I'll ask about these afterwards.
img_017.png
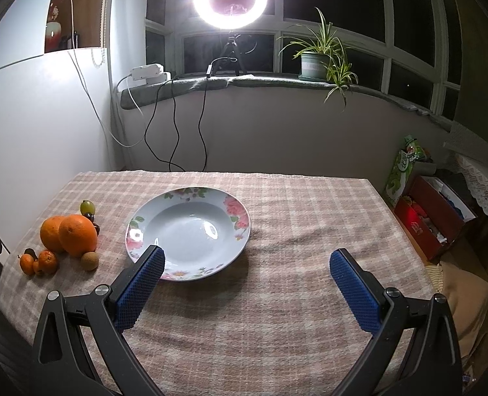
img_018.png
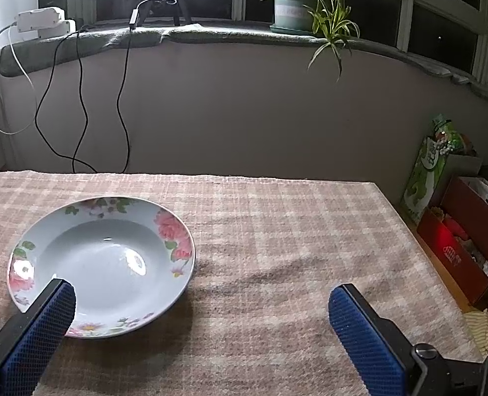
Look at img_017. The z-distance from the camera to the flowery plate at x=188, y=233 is 28.9 centimetres.
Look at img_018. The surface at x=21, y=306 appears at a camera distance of 18.3 centimetres.
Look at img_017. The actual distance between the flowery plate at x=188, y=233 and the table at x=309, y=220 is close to 19.4 centimetres.
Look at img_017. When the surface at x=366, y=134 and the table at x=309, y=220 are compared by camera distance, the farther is the surface at x=366, y=134.
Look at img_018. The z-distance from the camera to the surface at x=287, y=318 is 25.3 centimetres.
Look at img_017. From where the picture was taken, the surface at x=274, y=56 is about 109.6 centimetres away.
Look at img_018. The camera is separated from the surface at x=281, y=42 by 60.8 centimetres.
